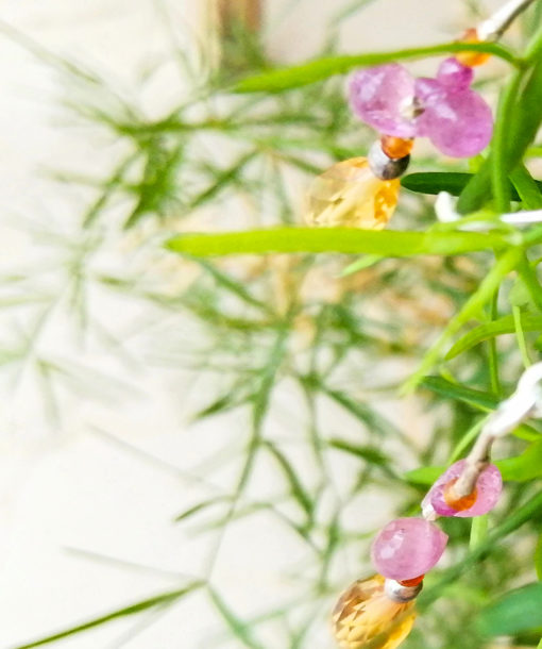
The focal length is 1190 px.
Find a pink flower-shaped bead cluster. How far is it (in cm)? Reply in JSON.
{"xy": [424, 106], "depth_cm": 10.2}
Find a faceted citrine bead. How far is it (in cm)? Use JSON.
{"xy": [351, 197], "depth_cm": 11.9}
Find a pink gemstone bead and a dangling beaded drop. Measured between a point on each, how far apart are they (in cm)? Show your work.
Pink gemstone bead: pixel (483, 492), depth ≈ 11.0 cm
Dangling beaded drop: pixel (400, 130), depth ≈ 10.5 cm
Gap in the image plane ≈ 3.4 cm
Depth gap = 11.0 - 10.5 = 0.5 cm
Distance = sqrt(gap in the image plane^2 + depth gap^2) = sqrt(3.4^2 + 0.5^2) = 3.4 cm
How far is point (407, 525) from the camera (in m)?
0.113
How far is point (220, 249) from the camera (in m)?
0.086
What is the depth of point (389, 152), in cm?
11.3
